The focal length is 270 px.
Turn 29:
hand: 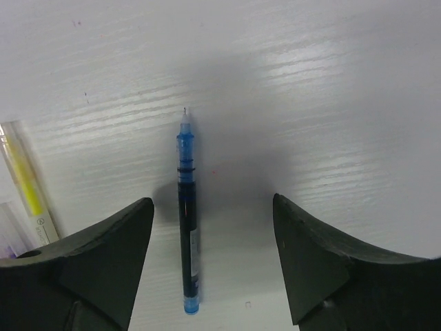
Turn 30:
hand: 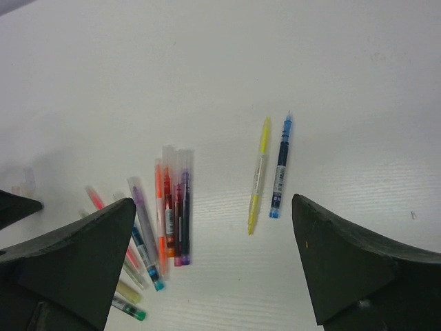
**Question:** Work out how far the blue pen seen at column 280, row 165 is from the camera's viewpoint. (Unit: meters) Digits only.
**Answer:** 0.301

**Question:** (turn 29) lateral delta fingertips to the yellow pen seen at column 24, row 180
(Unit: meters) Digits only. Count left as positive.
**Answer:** 0.107

